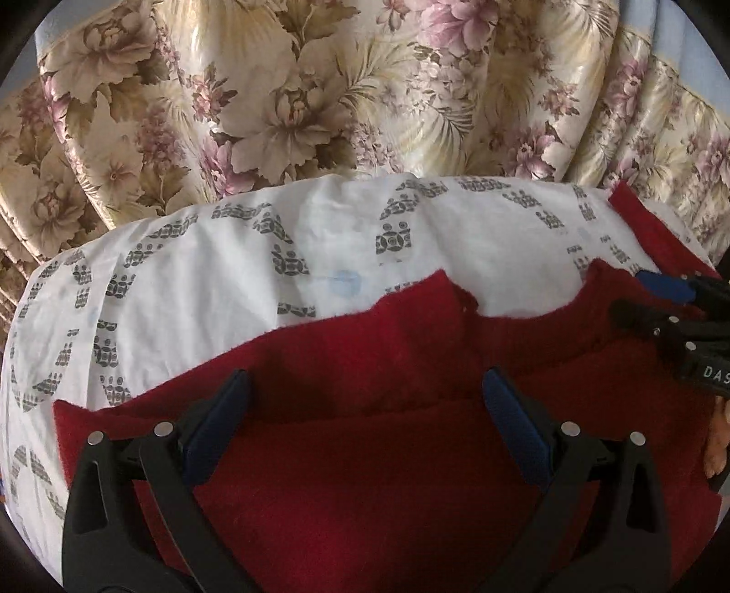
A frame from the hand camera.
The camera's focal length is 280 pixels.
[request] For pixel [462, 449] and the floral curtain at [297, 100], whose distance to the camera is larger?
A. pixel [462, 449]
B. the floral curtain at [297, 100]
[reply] B. the floral curtain at [297, 100]
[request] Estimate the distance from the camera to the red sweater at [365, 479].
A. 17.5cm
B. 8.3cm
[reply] B. 8.3cm
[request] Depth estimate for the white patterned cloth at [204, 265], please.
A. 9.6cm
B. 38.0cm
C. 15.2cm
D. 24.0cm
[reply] C. 15.2cm
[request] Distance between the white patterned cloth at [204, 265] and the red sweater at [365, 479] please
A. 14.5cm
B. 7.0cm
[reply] A. 14.5cm
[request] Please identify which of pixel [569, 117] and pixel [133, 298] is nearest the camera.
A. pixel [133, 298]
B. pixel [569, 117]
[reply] A. pixel [133, 298]
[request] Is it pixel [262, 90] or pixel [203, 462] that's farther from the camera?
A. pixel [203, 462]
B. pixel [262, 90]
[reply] B. pixel [262, 90]
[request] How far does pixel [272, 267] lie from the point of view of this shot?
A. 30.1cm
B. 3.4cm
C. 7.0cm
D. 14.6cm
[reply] D. 14.6cm
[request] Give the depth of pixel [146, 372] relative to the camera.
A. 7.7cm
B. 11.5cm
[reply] B. 11.5cm
